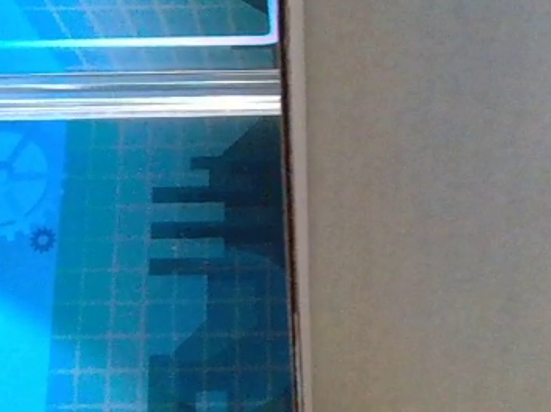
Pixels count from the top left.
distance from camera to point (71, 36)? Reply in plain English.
Roughly 67.0 cm from the viewpoint.
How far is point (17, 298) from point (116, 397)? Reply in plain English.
About 16.0 cm.
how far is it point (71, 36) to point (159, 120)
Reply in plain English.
It comes to 13.7 cm.
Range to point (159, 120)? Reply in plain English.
I'd estimate 75.2 cm.
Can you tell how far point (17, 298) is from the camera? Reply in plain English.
Its depth is about 69.4 cm.
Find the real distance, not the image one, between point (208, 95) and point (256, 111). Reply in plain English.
I'd say 5.9 cm.
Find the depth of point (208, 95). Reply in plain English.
73.1 cm or so.
